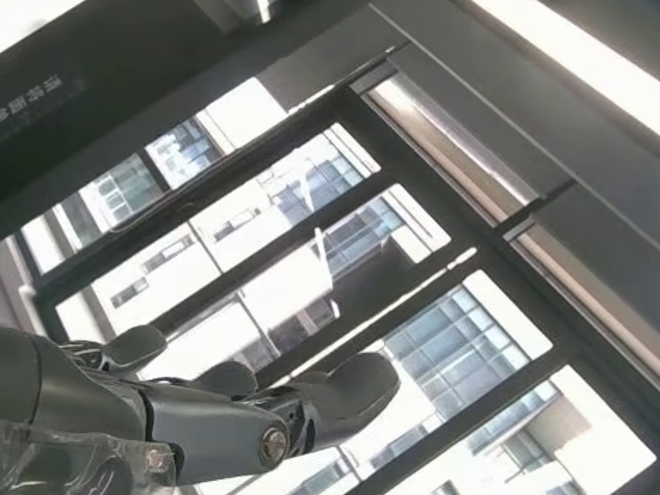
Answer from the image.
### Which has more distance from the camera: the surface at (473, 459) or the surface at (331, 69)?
the surface at (331, 69)

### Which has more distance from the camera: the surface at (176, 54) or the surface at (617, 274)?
the surface at (617, 274)

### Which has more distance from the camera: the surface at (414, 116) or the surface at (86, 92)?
the surface at (414, 116)

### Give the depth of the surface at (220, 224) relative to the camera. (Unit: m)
3.42 m

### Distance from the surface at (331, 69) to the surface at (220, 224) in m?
1.13 m

